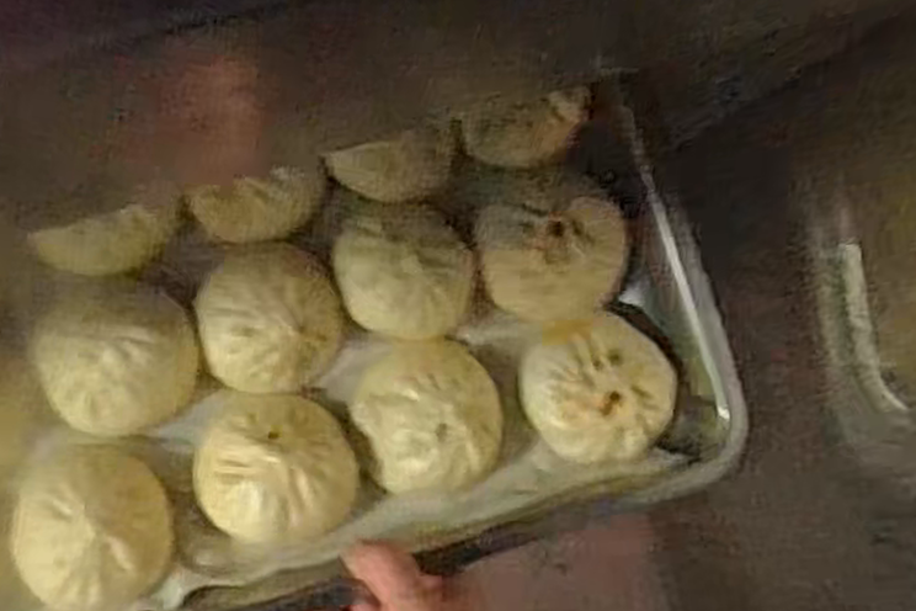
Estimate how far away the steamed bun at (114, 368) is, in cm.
49.5
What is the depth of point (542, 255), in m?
0.511
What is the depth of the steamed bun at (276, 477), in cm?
50.6
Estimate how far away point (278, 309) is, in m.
0.490
